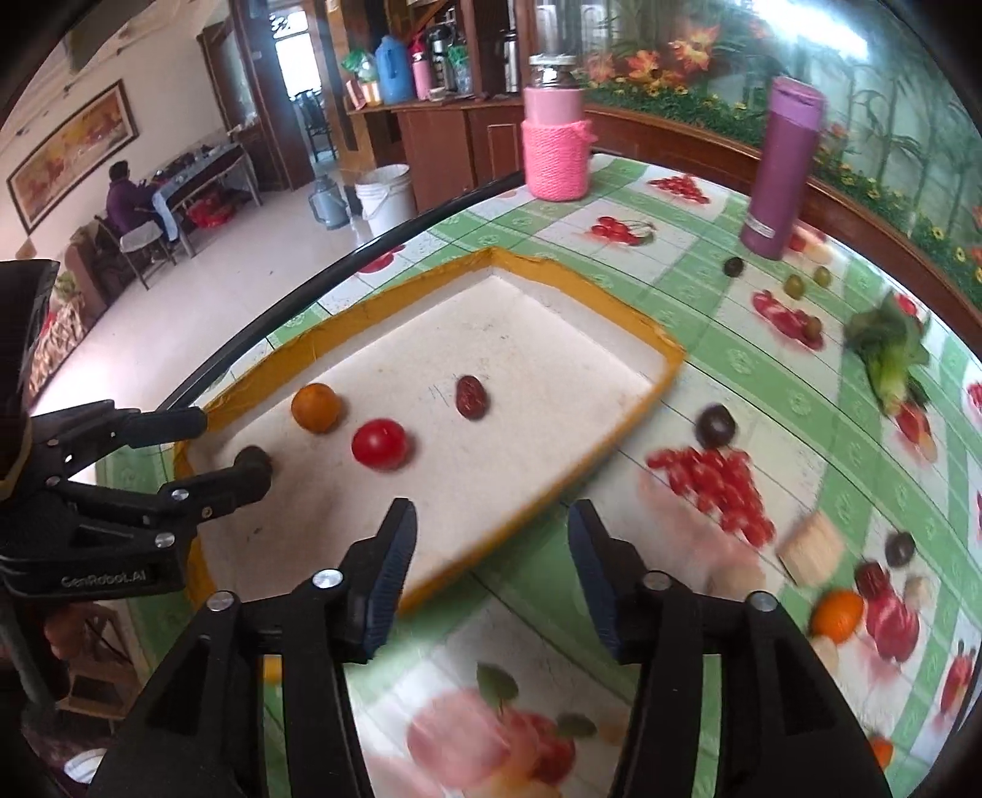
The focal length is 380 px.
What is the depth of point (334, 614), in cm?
6.8
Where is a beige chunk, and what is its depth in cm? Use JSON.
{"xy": [738, 580], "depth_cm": 15.6}
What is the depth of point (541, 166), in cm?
37.0
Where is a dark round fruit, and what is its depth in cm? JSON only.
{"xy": [714, 425], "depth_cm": 19.2}
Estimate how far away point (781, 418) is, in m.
0.207
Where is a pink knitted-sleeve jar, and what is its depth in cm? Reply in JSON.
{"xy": [557, 151], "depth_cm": 34.4}
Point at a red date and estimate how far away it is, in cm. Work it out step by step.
Pixel: (472, 397)
Edges: (471, 375), (471, 420)
Size in the image = 420 - 375 = 45 px
Real size ~ 2.8 cm
Depth = focal length * real size / size in the image = 380 * 2.8 / 45 = 23.6 cm
